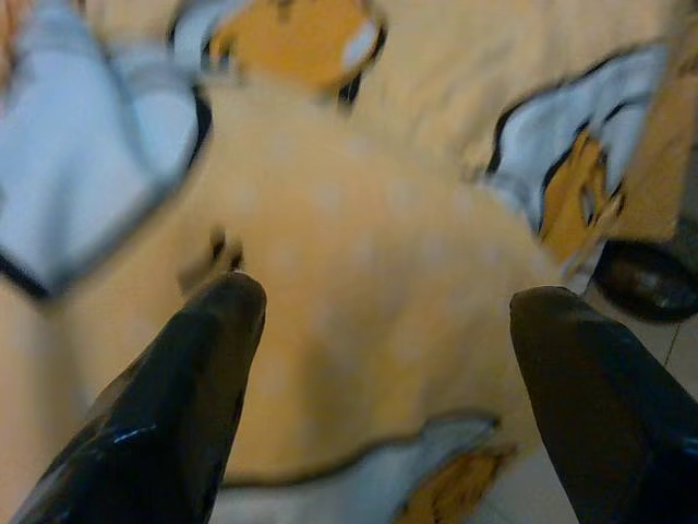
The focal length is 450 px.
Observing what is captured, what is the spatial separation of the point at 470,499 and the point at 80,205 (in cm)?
32.0

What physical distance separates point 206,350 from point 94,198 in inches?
3.95

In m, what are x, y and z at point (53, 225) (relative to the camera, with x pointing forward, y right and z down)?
(0.137, -0.092, -0.012)

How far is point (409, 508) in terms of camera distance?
10.62 inches

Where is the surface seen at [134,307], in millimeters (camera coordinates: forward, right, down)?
(142, -70, 13)

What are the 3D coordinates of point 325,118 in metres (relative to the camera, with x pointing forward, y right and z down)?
(0.194, -0.012, -0.064)

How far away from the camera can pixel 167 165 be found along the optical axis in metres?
0.156

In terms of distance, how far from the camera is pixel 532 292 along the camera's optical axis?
3.92 inches

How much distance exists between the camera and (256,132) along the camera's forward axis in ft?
0.577

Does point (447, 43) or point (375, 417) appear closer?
point (375, 417)

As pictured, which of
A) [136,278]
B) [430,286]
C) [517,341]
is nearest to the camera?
[517,341]

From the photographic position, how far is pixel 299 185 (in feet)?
0.558

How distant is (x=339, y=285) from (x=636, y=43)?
13.81 inches

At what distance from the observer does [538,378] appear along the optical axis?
9.1 centimetres

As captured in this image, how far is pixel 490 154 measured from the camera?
255mm

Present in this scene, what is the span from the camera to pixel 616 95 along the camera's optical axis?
0.340 metres

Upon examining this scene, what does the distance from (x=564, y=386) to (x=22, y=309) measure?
144mm

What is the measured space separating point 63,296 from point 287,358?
74 millimetres

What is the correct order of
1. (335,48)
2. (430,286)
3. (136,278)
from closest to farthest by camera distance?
(136,278) → (430,286) → (335,48)

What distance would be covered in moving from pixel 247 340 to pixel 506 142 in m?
0.223

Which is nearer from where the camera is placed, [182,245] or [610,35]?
[182,245]

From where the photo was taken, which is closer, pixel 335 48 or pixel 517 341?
pixel 517 341

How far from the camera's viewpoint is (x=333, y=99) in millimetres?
251
